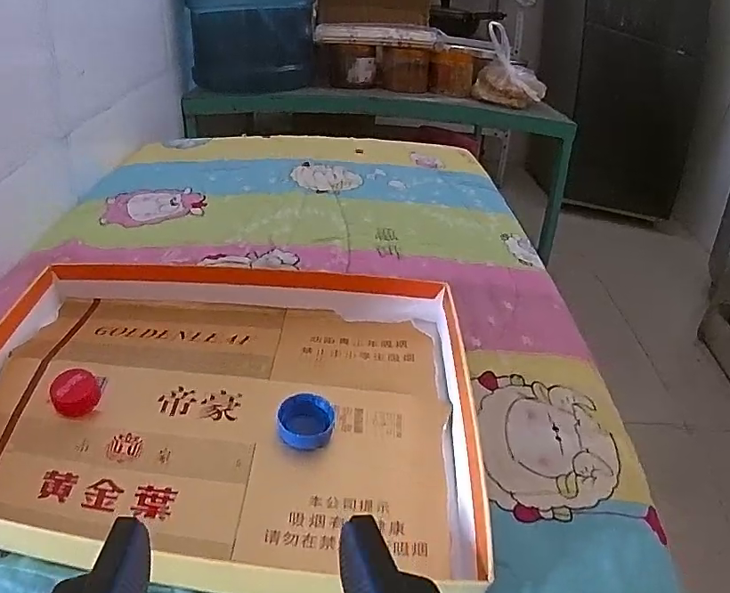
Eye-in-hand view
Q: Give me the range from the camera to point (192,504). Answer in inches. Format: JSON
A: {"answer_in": 9.6}
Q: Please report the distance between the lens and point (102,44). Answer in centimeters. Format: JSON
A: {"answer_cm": 63.5}
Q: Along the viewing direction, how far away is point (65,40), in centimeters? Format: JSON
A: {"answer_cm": 52.8}
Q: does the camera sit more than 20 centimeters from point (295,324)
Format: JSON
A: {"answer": true}
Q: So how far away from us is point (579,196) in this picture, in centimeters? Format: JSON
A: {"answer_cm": 208.7}
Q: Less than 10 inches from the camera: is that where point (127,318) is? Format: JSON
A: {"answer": false}
